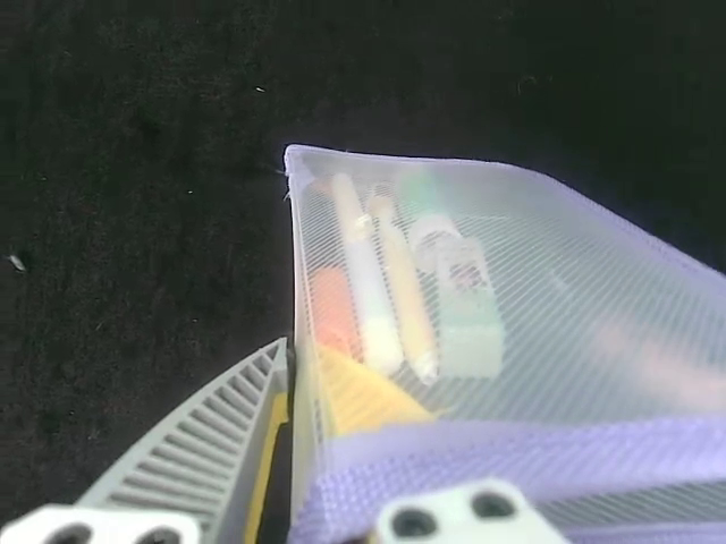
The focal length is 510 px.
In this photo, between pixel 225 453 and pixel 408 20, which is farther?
pixel 408 20

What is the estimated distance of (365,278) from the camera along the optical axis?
0.204 m

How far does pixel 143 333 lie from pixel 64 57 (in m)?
0.134

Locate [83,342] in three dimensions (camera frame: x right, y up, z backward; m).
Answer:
(-0.132, -0.039, -0.257)

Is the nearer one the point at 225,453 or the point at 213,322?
the point at 225,453

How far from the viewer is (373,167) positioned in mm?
249

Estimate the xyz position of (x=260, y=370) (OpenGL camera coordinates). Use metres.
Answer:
(-0.023, -0.026, -0.129)

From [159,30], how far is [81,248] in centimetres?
11.0

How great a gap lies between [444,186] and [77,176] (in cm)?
17.5

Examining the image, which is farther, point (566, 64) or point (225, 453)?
point (566, 64)

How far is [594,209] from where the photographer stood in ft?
0.881

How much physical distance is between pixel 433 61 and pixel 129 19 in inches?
5.66

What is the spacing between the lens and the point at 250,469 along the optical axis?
0.315 ft

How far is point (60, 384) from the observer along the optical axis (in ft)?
0.847

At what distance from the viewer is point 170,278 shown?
25.7 cm

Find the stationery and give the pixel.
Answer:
(398, 300)

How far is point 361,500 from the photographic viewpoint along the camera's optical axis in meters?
0.086

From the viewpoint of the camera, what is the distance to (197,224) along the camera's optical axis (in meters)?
0.255
